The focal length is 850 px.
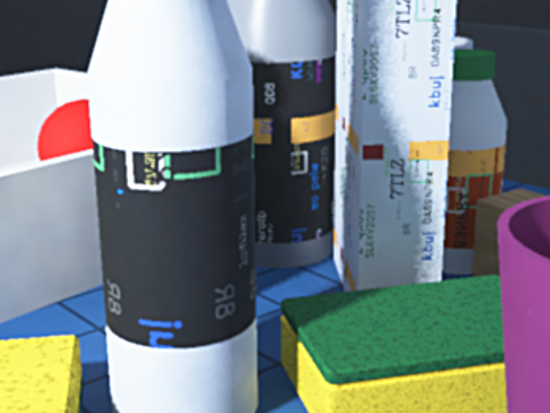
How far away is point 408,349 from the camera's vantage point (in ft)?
1.08

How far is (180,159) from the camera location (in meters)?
0.29

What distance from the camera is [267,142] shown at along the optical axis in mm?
471

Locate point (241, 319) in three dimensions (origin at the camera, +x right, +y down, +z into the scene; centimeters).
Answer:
(-1.3, 4.3, 32.5)

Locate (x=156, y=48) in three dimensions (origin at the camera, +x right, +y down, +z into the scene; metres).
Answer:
(-0.040, -0.053, 0.284)

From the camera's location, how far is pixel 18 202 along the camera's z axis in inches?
16.53

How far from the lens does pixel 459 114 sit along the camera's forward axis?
45.9 centimetres

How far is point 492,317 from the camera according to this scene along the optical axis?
357mm

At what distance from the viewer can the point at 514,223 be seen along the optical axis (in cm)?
25.9

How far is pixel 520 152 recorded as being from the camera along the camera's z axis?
1.66 metres

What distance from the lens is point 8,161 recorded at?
70.1 centimetres
